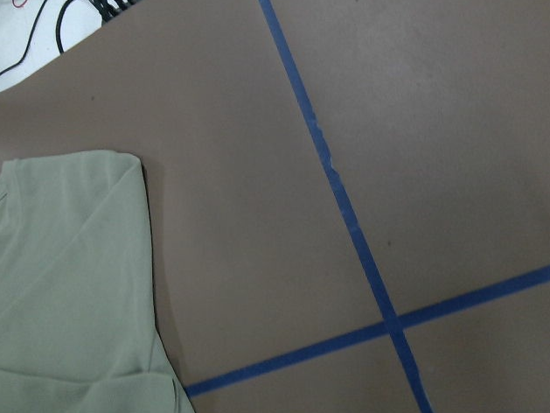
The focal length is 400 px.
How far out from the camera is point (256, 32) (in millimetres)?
385

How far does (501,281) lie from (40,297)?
429 millimetres

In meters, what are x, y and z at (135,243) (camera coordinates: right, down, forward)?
(-0.132, 0.035, 0.385)

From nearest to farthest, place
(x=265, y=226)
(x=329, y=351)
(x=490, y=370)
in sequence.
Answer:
(x=490, y=370)
(x=329, y=351)
(x=265, y=226)

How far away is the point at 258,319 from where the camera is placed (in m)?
0.338

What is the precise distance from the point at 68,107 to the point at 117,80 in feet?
0.230

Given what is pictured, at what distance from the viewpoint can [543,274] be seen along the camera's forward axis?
0.892ft

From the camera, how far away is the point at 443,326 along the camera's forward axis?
28.8cm

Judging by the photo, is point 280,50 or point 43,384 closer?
point 280,50

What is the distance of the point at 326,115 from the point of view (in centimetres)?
34.6

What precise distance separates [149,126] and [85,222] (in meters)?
0.120

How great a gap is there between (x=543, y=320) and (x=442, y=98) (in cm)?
17.4

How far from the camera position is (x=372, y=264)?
12.30 inches

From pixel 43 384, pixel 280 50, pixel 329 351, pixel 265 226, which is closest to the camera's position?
pixel 329 351

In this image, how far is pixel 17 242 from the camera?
0.449 meters

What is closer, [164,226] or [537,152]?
[537,152]

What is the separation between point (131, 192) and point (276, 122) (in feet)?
0.519

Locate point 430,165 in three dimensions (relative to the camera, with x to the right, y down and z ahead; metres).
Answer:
(0.119, -0.031, 0.309)

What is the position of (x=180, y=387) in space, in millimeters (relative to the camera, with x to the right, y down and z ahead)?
(-81, 155, 347)

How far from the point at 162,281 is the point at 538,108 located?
33.8 centimetres

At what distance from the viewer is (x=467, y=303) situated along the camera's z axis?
11.22 inches

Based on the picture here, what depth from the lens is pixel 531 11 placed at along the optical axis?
0.301 meters

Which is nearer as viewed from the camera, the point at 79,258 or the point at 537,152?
the point at 537,152
